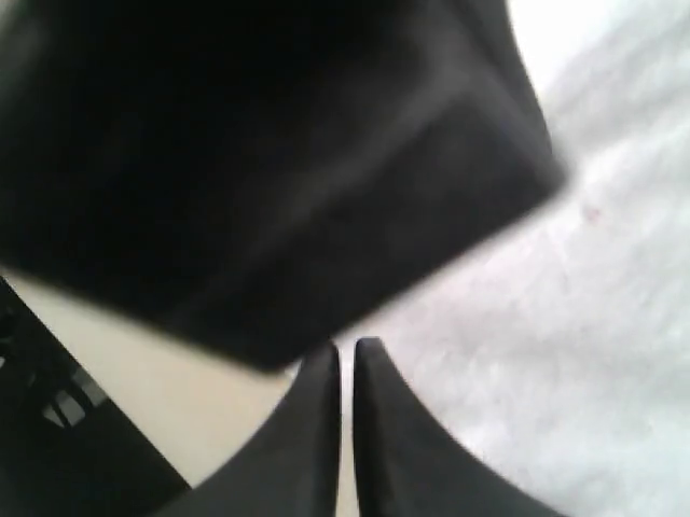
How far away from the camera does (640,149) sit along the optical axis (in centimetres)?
14.6

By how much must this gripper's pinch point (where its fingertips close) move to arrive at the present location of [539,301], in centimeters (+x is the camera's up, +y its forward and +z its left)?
(1.5, 3.2, -5.5)

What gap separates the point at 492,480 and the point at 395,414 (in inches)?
0.83

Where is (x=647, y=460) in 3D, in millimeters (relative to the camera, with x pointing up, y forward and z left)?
(-60, 144, -82)

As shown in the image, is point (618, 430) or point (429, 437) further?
point (618, 430)

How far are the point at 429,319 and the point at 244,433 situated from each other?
7.9cm

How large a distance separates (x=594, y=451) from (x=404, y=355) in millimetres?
58

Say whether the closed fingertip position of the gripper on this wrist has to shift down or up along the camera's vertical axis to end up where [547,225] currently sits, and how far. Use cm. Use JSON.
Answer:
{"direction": "up", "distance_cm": 3.7}

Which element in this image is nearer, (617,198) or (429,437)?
(429,437)

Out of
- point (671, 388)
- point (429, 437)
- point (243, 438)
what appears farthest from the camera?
point (243, 438)

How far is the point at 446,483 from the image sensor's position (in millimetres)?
66

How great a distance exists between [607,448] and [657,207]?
6.7 centimetres

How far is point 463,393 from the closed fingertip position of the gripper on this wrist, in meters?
0.053

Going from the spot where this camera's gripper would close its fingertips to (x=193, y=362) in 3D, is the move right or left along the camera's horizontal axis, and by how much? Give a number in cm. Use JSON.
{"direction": "left", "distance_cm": 5.6}

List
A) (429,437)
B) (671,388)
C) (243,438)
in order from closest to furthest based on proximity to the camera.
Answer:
1. (429,437)
2. (671,388)
3. (243,438)

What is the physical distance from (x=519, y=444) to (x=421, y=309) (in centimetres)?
4.7

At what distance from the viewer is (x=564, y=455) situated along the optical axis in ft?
0.491

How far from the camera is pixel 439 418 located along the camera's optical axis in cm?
16.3

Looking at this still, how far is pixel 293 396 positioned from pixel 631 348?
0.102m

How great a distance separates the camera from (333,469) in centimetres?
7.4

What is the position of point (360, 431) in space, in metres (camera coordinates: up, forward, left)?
(-0.030, 0.083, -0.003)

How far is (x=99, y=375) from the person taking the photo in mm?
208

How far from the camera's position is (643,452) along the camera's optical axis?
0.473 ft

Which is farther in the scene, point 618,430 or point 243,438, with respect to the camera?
point 243,438

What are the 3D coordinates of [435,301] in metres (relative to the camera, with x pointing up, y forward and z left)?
(-0.020, 0.165, -0.028)

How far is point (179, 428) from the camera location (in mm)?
196

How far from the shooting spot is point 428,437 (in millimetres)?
78
